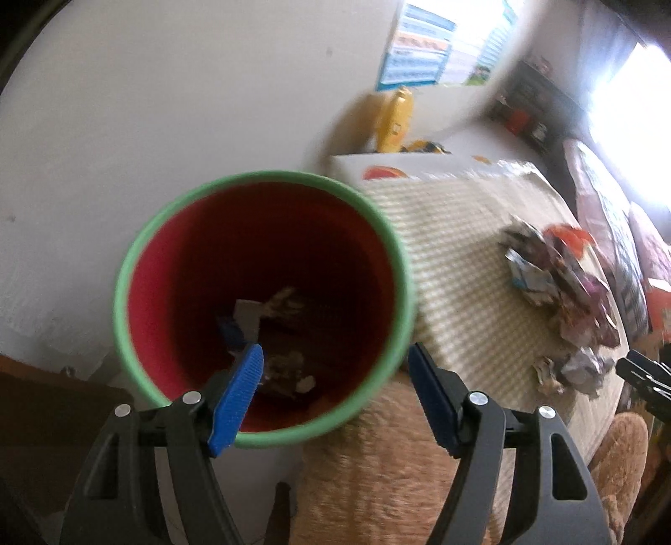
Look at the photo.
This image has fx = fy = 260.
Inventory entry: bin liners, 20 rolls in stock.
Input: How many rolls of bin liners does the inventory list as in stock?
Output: The inventory lists 20 rolls of bin liners in stock.
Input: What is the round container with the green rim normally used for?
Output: Holding rubbish
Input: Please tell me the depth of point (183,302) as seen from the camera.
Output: 0.261 meters
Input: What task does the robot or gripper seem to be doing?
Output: Clearing up trash
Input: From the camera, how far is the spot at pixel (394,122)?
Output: 0.571 meters
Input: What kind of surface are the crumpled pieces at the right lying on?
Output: A cloth-covered table
